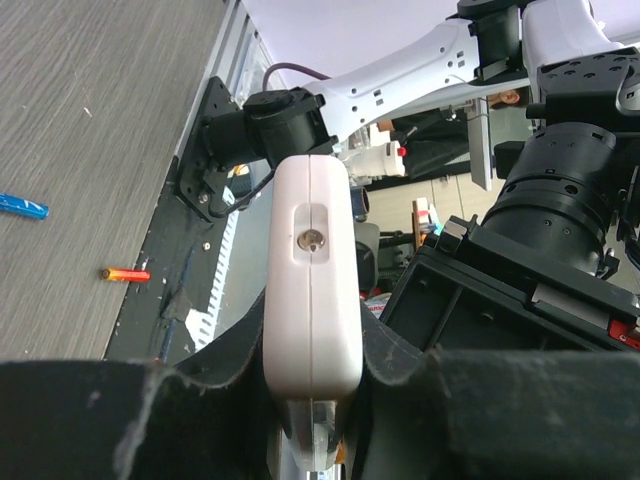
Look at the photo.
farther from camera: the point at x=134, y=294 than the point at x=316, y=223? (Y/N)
Y
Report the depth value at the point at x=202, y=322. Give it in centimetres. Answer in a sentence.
The image puts the point at x=202, y=322 at a depth of 42.3 cm.
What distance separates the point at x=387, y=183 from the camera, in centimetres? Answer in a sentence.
In this image, the depth of the point at x=387, y=183 is roughly 413.4 cm.
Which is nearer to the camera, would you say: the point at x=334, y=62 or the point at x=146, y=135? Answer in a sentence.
Of the point at x=334, y=62 and the point at x=146, y=135, the lower depth value goes to the point at x=146, y=135.
